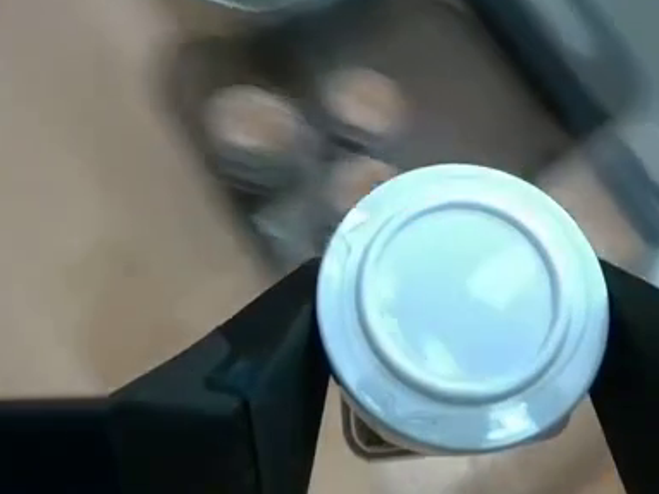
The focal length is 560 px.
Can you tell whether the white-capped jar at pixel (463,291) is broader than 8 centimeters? No
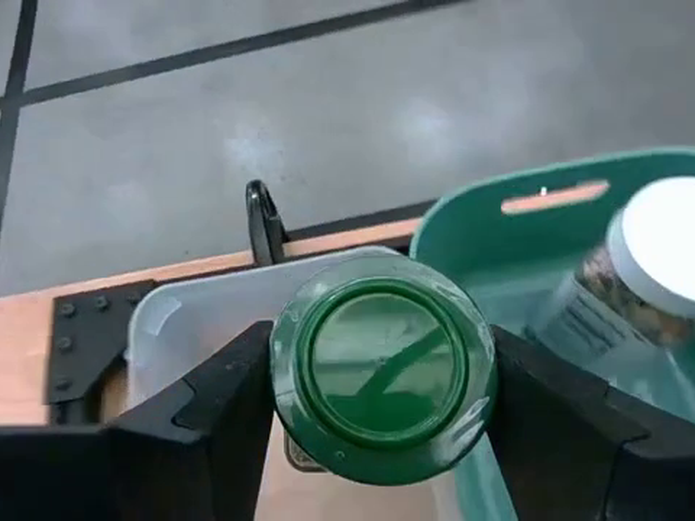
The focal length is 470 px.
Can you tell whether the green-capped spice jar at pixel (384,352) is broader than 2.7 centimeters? Yes
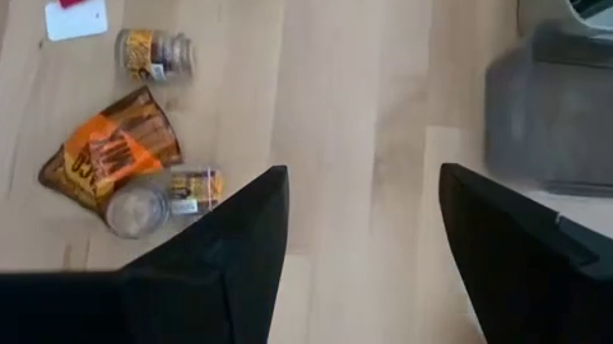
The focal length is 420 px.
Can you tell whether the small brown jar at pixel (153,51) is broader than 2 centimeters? Yes
